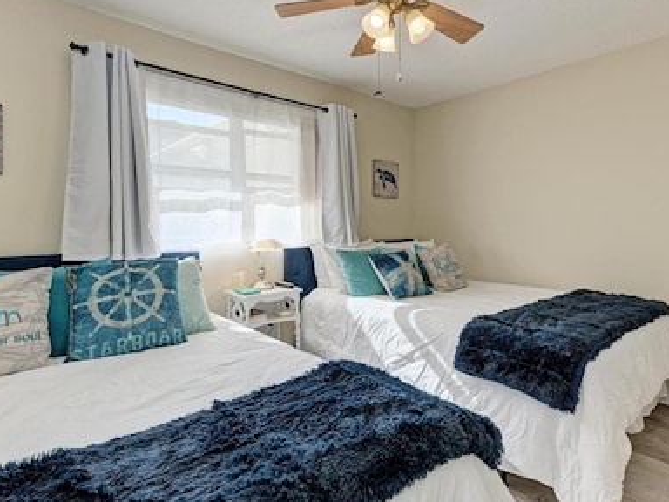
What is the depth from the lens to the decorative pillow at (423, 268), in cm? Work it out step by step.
Edge pixels: (425, 243), (428, 287)
Real size across the view ≈ 35.2 cm
Size in the image = √((428 − 425)² + (287 − 243)²) = 44 px
Focal length ≈ 410 px
Distance = focal length × real size ÷ size in the image = 410 × 35.2 ÷ 44 = 328.0 cm
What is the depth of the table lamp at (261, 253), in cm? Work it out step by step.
Edge pixels: (266, 238), (266, 288)
Real size across the view ≈ 36.8 cm
Size in the image = 288 − 238 = 50 px
Distance = focal length × real size ÷ size in the image = 410 × 36.8 ÷ 50 = 301.8 cm
